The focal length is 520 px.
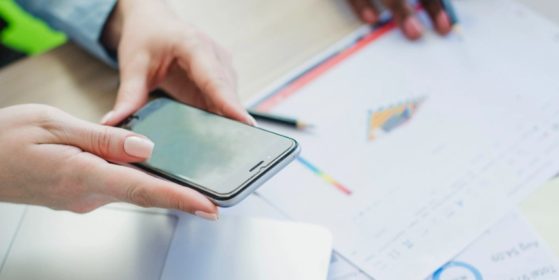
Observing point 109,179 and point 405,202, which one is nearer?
point 109,179

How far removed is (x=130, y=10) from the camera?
0.55 metres

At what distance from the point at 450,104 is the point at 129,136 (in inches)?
12.5

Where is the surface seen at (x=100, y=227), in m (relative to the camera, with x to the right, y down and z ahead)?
(-0.16, 0.08, 0.45)

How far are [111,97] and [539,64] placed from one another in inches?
17.7

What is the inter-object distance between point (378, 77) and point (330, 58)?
57 millimetres

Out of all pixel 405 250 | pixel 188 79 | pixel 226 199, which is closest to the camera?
pixel 226 199

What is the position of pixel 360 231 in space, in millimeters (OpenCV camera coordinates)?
(71, 80, 454)

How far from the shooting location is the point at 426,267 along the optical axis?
0.43m

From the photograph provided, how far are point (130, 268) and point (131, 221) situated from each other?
0.15 feet

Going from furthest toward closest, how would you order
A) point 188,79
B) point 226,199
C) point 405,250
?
point 188,79
point 405,250
point 226,199

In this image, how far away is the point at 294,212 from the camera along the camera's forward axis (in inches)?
18.4

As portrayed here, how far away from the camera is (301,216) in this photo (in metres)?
0.46

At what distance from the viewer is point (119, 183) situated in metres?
0.37

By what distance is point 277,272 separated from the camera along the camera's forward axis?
419mm

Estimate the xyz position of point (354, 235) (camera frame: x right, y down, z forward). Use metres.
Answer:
(0.07, 0.08, 0.45)

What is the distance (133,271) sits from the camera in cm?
43

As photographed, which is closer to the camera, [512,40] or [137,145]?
[137,145]

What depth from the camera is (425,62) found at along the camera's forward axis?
57 centimetres

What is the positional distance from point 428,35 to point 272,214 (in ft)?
0.93

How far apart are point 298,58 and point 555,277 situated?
0.32 m

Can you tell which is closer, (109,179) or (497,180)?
(109,179)

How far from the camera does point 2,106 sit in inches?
21.5
